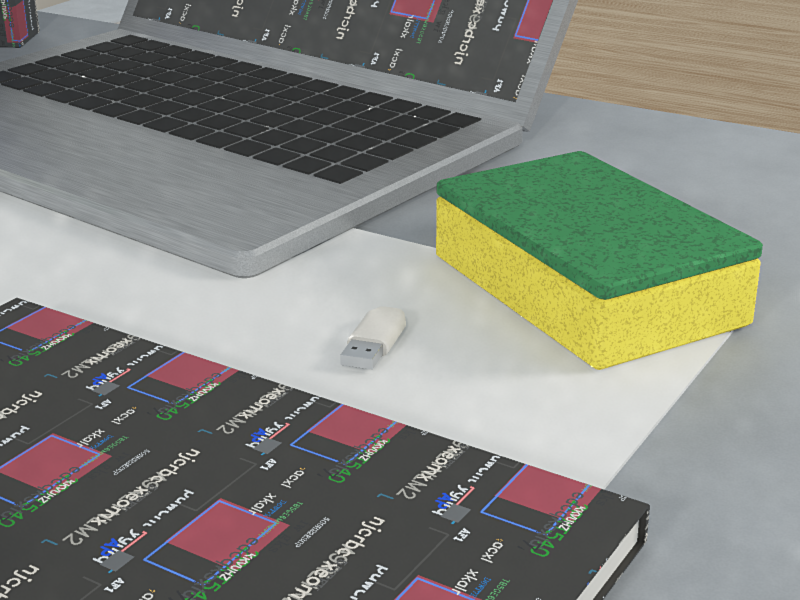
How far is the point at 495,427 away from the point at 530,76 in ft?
0.939

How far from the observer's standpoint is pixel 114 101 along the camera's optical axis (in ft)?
2.310

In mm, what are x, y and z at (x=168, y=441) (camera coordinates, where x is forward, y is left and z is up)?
(403, 70, -43)

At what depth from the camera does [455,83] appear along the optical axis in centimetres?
69.5

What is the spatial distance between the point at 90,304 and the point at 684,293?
226mm

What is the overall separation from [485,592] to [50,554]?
116 mm

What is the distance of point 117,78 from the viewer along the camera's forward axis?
2.420 ft

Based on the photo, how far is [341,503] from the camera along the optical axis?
37.4 cm

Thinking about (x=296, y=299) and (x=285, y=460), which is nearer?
(x=285, y=460)

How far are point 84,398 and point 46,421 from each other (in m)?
0.016

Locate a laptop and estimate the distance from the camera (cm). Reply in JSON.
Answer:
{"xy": [270, 116], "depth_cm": 67.8}

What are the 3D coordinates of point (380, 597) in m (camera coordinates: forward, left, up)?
(0.337, 0.005, -0.075)

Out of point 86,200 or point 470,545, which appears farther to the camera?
point 86,200

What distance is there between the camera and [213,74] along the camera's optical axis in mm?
744

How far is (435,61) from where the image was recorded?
0.705 metres

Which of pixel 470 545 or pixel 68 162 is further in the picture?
pixel 68 162

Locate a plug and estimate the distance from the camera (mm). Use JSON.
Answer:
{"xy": [373, 337], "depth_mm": 476}

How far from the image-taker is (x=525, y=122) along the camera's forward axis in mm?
670

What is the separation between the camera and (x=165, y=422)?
413mm
